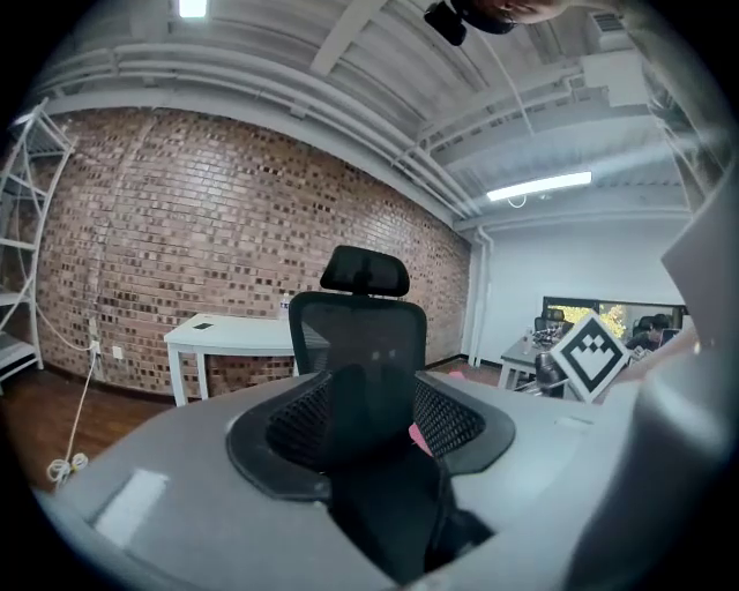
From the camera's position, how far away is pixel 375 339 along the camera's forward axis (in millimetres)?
555

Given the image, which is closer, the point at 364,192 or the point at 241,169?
the point at 241,169

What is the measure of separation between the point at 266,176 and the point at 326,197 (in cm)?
53.7

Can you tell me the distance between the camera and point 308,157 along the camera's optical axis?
1288 millimetres

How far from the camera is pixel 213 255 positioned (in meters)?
0.940

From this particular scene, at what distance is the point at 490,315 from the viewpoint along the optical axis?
8.648 ft

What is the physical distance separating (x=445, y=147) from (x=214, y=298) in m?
2.740

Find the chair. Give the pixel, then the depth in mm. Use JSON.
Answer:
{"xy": [357, 334], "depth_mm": 536}

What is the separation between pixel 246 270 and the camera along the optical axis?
1.085 meters

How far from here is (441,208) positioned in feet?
8.150

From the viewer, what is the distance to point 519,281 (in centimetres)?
236.7

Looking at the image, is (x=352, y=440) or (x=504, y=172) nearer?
(x=352, y=440)

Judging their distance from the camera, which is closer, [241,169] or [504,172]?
[241,169]

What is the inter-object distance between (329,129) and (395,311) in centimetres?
187.4

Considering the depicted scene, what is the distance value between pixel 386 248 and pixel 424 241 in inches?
27.90

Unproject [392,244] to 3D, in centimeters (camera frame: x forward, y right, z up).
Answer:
(189.7, 23.6, 49.7)

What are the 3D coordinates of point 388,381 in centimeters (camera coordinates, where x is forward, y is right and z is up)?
(51.6, 5.7, -29.9)

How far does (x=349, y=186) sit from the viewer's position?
155.1 centimetres
